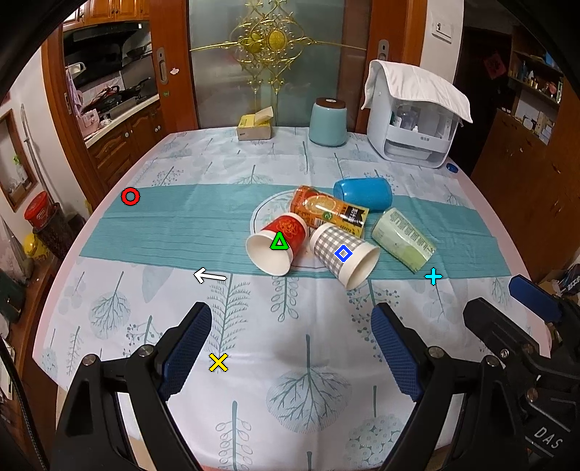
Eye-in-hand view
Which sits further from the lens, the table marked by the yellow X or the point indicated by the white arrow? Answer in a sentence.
The more distant is the point indicated by the white arrow.
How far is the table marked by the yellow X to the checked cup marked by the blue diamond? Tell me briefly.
About 20.9 centimeters.
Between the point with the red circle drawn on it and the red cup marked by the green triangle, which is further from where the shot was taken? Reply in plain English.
Looks like the point with the red circle drawn on it.
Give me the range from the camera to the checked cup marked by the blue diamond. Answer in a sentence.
That's 28.0 centimeters.
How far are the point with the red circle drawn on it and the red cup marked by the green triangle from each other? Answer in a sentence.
It's about 43.2 centimeters.
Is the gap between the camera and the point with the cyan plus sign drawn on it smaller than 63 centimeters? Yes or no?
Yes
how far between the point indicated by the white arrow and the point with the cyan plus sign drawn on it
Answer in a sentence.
It's about 38.7 centimeters.
